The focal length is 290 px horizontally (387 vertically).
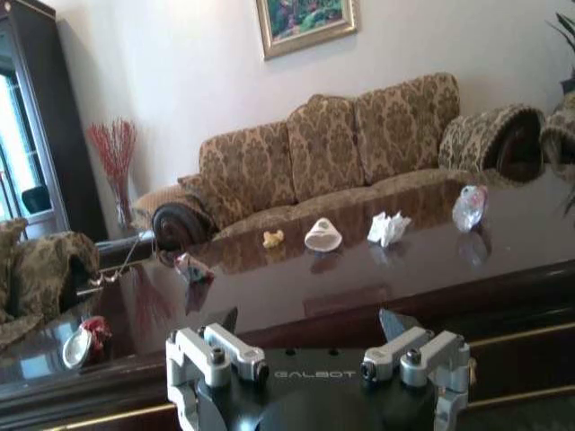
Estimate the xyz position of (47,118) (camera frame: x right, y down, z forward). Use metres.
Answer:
(-1.988, -0.617, 2.352)

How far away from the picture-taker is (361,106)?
2.23 meters

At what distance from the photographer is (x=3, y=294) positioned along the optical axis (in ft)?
4.04

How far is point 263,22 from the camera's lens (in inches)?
96.72

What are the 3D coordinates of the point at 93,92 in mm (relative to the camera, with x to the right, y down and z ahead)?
(-1819, -886, 2665)

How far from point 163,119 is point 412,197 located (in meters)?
2.33

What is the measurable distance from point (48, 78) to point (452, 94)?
3220 millimetres

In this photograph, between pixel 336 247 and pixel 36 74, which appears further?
pixel 36 74

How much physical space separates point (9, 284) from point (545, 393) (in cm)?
185.4

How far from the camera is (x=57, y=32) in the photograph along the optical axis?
256.1 centimetres

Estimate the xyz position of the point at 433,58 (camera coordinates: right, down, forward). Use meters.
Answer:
(1.167, -0.992, 2.380)

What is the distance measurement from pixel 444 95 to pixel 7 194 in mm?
3542

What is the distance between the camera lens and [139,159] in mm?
2705

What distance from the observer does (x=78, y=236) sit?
57.75 inches

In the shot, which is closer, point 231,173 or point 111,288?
point 111,288

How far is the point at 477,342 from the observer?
1.650 ft

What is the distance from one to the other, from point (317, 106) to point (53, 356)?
2.04 metres

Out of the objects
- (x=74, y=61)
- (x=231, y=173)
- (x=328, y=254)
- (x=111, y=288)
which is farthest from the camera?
(x=74, y=61)

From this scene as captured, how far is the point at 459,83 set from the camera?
2379mm

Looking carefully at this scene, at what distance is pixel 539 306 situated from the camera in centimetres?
47.3

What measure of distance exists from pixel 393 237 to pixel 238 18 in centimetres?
231.8

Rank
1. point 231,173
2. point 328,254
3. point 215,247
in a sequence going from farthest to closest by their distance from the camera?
point 231,173 → point 215,247 → point 328,254

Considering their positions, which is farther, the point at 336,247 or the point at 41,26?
the point at 41,26
